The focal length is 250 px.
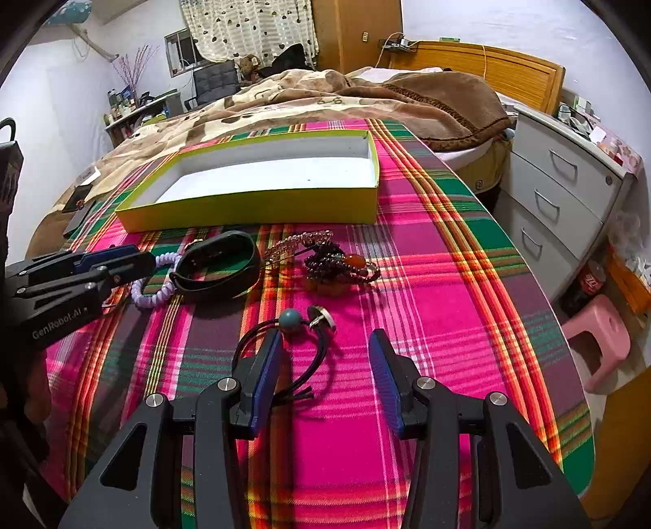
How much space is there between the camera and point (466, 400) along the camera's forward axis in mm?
70

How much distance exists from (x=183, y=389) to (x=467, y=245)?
0.708 ft

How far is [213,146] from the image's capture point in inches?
11.65

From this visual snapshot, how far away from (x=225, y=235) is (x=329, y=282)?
85 mm

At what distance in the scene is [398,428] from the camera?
0.214ft

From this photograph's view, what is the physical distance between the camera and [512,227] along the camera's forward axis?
673mm

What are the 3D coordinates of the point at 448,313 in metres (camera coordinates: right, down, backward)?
(0.074, 0.024, -0.134)

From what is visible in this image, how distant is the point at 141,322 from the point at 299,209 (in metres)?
0.149

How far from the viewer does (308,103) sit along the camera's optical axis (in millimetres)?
856

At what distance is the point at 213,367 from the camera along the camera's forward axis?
0.401 feet

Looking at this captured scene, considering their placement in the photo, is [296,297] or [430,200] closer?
[296,297]

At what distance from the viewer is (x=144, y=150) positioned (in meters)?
0.700

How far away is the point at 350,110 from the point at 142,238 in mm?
728

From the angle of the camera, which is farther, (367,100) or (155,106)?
(155,106)

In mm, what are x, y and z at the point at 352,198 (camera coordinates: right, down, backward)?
(21, -54, -176)

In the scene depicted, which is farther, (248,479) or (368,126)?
(368,126)

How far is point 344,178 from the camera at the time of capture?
24.4cm
